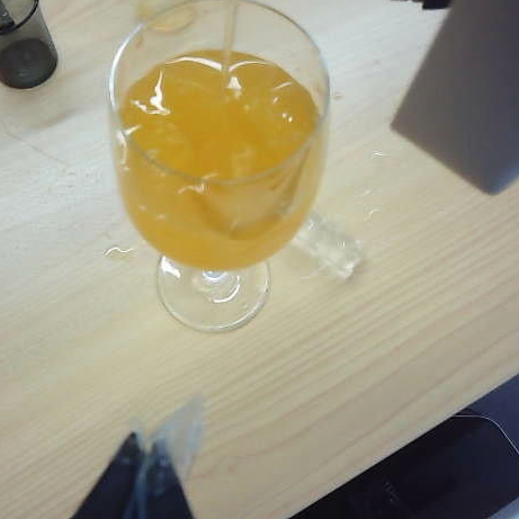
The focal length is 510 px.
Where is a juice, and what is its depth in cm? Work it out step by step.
Pixel: (220, 158)
Edges: (212, 269), (225, 72)
Size in pixels = √((225 - 212)² + (269 - 72)²) = 197 px
Physical size ≈ 7.2 cm
Depth = focal length × physical size / size in pixels = 510 × 7.2 / 197 = 18.6 cm
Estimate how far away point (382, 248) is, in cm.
33.8
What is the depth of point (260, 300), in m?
0.329
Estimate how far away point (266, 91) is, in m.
0.179
